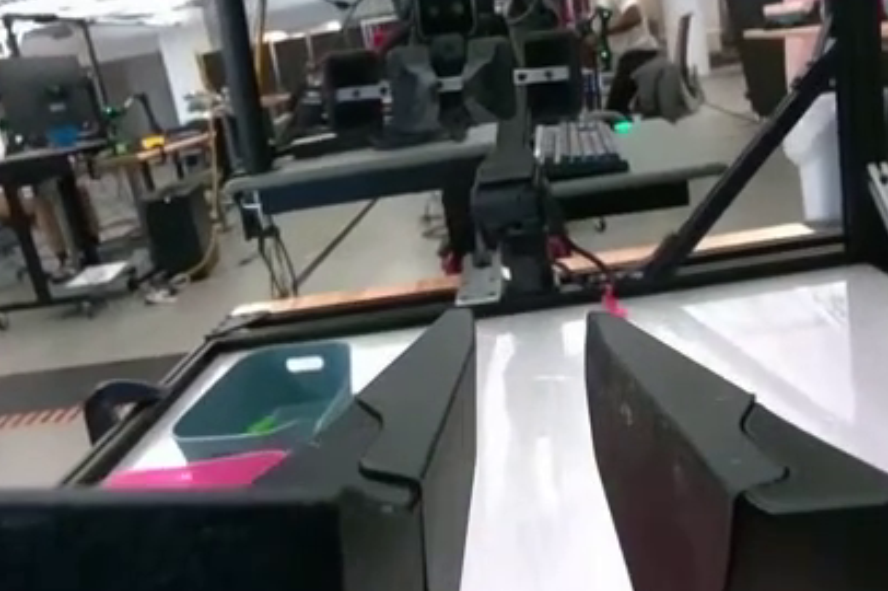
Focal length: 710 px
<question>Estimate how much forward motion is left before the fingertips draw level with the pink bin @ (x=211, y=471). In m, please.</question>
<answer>About 0.257 metres along the axis.</answer>
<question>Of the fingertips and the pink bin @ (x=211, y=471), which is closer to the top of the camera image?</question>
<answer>The fingertips are closer to the top edge than the pink bin @ (x=211, y=471).</answer>
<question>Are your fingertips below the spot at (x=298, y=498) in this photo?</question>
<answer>No.</answer>
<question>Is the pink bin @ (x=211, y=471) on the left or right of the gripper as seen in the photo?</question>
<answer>For the pink bin @ (x=211, y=471), it's left.</answer>
